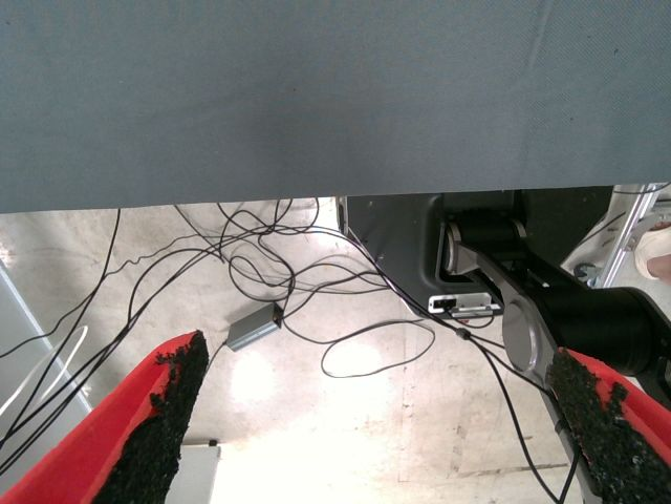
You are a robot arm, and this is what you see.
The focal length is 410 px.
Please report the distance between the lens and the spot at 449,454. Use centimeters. Around 200.8 centimeters.
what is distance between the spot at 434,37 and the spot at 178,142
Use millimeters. About 149 millimeters apart.
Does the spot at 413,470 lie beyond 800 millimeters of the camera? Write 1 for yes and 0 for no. 1
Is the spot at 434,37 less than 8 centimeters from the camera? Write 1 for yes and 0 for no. 0
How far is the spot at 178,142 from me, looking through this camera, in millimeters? Maybe 229 millimeters.
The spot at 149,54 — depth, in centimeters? Depth: 20.4 centimeters.
